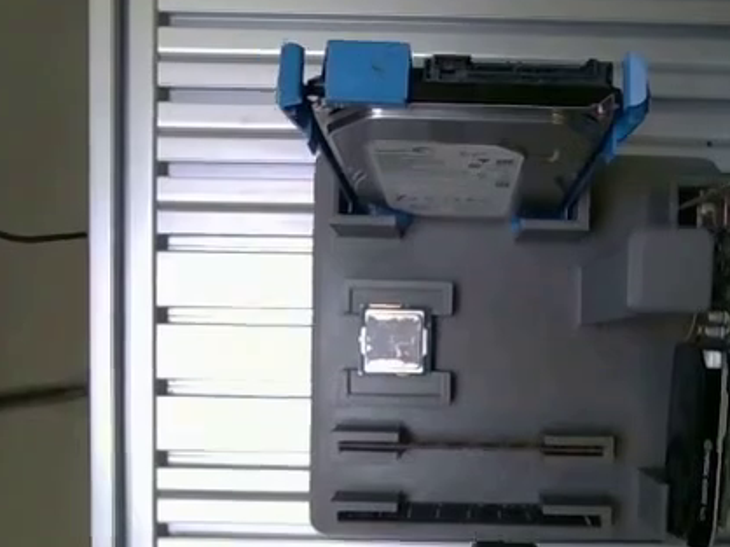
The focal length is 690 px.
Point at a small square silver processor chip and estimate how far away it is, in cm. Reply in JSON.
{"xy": [395, 332], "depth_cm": 35.7}
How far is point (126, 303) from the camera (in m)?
0.375
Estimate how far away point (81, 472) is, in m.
1.177
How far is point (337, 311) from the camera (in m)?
0.364
